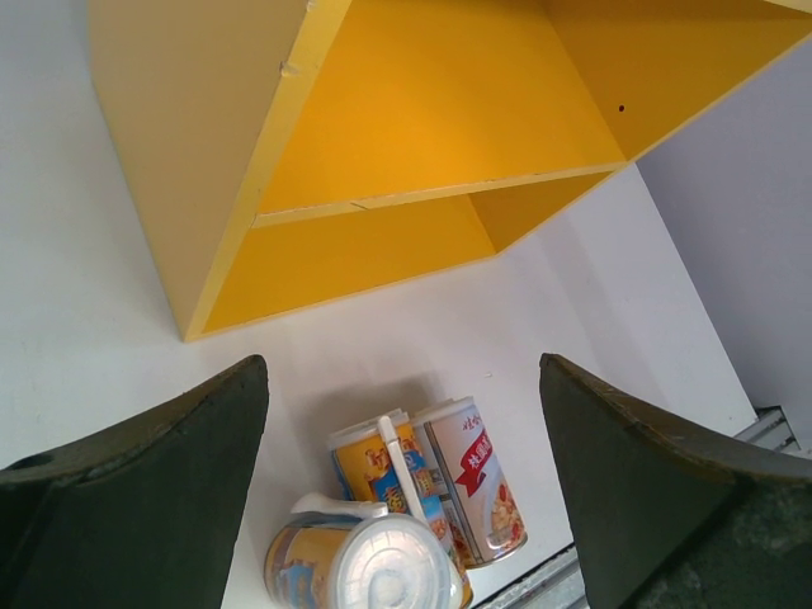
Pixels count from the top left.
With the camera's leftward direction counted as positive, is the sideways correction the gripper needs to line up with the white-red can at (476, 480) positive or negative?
negative

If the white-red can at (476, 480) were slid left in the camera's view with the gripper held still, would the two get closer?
yes

